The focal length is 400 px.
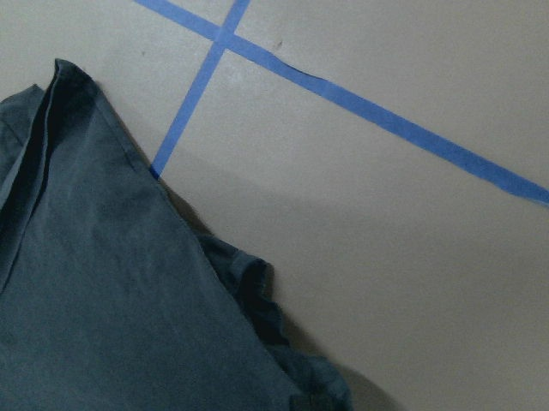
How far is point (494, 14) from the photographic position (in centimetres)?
20.4

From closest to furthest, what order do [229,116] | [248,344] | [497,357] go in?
1. [497,357]
2. [248,344]
3. [229,116]

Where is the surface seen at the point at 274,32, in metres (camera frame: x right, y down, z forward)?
(-0.001, -0.106, 0.245)

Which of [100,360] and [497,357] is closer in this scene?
[497,357]

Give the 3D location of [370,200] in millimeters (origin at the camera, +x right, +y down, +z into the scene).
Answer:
(53, -2, 221)

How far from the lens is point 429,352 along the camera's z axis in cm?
20.8

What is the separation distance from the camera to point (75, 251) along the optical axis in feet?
0.909

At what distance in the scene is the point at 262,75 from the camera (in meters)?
0.246

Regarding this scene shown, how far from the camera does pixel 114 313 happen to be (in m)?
0.262

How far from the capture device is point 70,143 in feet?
0.961

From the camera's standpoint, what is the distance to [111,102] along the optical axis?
0.284 metres

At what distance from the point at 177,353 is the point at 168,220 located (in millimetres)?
82

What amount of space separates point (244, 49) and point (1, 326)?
0.267m

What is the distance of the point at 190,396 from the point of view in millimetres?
235

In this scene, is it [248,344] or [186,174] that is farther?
[186,174]

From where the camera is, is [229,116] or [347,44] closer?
[347,44]

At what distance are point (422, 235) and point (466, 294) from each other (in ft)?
0.121

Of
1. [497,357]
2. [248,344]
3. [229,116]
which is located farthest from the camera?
[229,116]

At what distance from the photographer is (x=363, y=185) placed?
0.731ft

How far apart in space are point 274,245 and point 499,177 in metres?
0.126

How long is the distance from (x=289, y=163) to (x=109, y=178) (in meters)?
0.126

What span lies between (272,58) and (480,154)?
0.132m

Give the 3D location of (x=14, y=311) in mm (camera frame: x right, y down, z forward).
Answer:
(-193, 79, 292)
